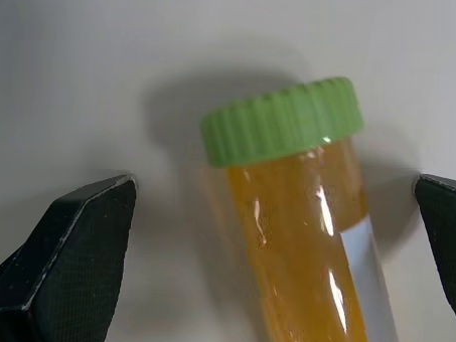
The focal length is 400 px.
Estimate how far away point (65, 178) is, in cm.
10.1
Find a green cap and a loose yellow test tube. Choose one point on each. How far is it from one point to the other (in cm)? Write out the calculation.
Green cap: at (282, 122), depth ≈ 7.9 cm
Loose yellow test tube: at (305, 264), depth ≈ 8.3 cm
Offset in the image plane ≈ 3.0 cm
Depth offset = 8.3 - 7.9 = 0.4 cm
Distance = √(offset in the image plane² + depth offset²) = √(3.0² + 0.4²) = 3.0 cm
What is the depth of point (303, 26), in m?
0.10
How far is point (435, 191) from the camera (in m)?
0.09
